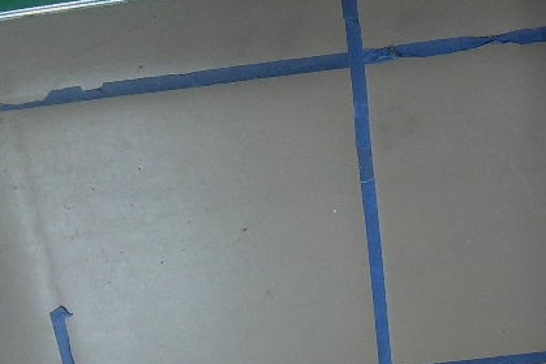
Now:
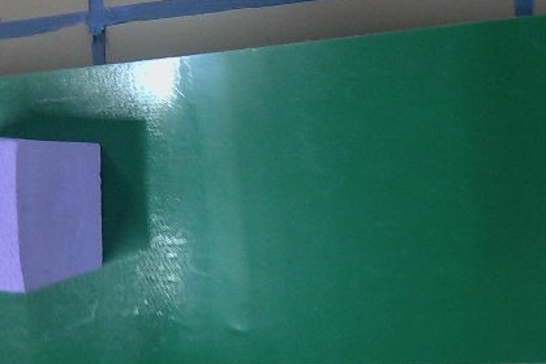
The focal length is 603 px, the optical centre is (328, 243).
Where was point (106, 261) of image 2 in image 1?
out of view
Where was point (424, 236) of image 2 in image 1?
out of view
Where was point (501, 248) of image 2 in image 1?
out of view
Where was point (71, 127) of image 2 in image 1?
out of view
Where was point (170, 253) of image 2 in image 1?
out of view
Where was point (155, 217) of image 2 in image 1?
out of view
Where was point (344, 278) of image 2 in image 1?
out of view
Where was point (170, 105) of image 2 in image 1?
out of view
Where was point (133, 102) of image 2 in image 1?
out of view
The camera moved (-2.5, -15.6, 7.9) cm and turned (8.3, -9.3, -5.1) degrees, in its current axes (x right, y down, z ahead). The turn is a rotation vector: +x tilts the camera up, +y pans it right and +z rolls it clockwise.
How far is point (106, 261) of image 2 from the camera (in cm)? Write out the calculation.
Same point in image 1: out of view, so can't triangulate
Estimated depth ≈ 29.9 cm
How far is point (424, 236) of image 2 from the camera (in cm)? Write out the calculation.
Same point in image 1: out of view, so can't triangulate
Estimated depth ≈ 27.0 cm
